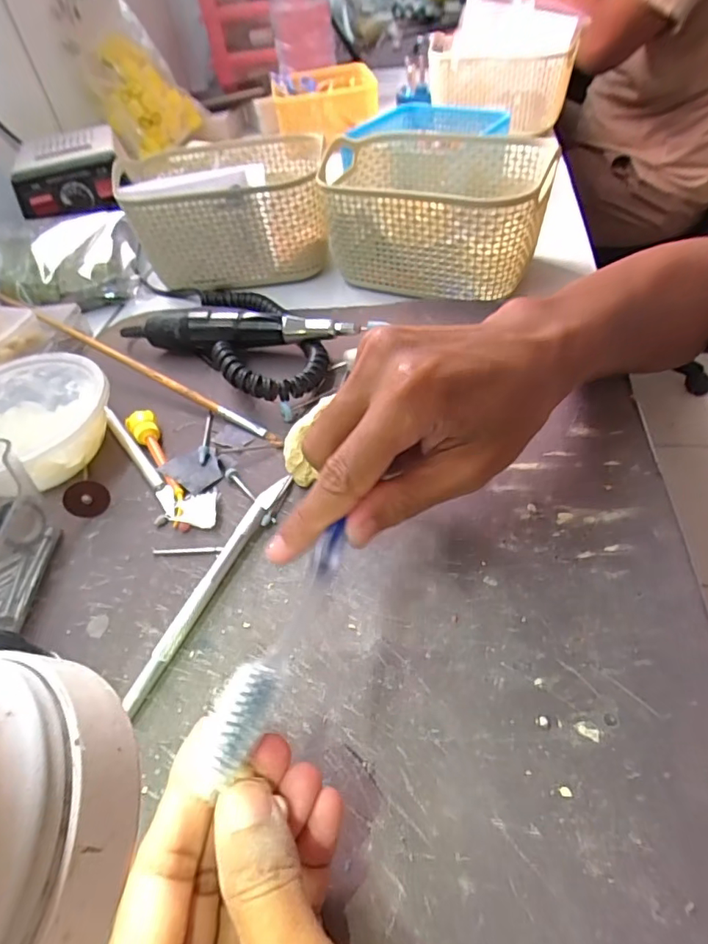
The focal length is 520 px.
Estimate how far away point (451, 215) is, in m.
0.38
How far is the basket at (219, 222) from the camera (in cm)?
45.5
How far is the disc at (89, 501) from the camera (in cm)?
28.7
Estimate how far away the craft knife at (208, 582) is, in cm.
25.0
